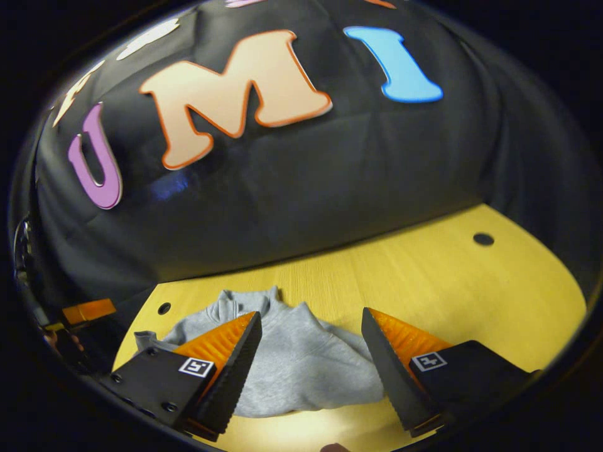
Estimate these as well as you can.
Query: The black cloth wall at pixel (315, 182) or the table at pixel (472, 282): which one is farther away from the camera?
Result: the black cloth wall
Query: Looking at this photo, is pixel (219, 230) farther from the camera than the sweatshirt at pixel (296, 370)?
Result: yes
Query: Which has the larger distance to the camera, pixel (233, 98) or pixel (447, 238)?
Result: pixel (447, 238)
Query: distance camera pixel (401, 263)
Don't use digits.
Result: thirty-eight centimetres
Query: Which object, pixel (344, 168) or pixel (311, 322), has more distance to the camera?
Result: pixel (344, 168)
